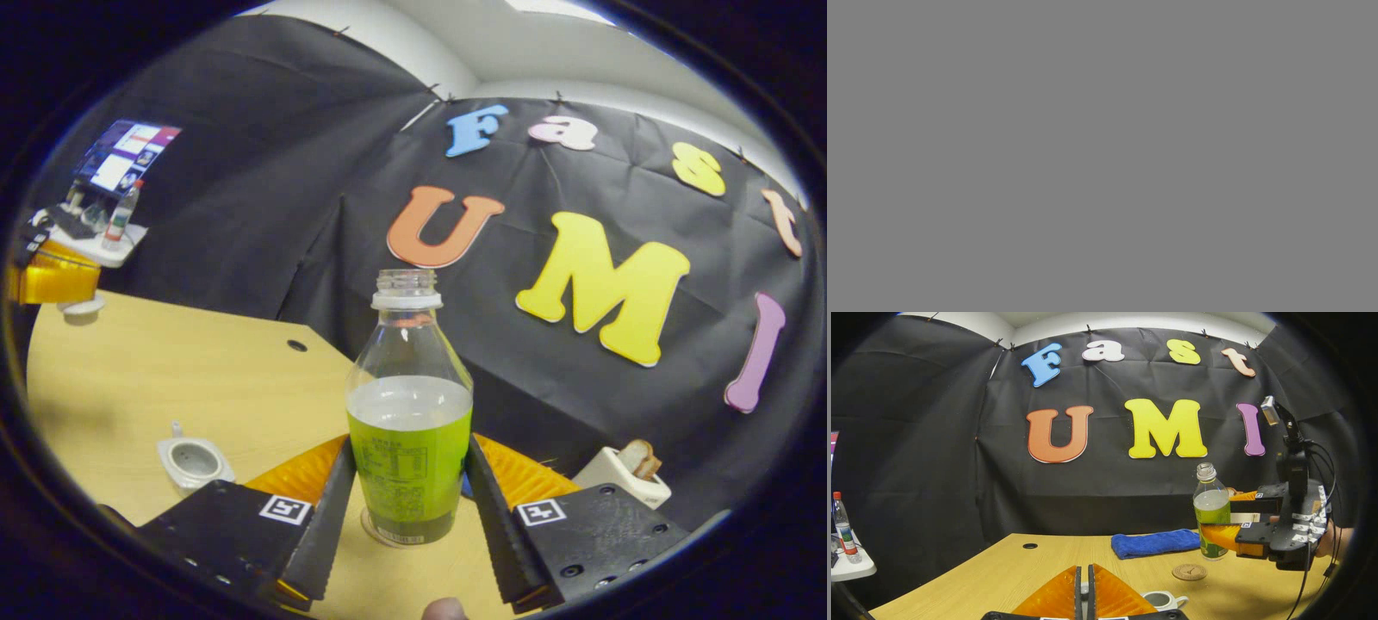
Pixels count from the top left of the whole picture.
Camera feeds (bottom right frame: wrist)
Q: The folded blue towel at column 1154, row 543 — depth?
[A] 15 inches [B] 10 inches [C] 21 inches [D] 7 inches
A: [C] 21 inches
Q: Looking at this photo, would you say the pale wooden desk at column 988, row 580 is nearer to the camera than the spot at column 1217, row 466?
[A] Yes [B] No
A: [A] Yes
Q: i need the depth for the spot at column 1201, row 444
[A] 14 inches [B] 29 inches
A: [B] 29 inches
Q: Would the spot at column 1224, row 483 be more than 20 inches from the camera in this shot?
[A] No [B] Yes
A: [B] Yes
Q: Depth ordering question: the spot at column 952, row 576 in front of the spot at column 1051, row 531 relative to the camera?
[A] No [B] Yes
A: [B] Yes
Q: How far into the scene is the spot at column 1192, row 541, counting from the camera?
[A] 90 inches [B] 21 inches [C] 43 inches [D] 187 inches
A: [B] 21 inches
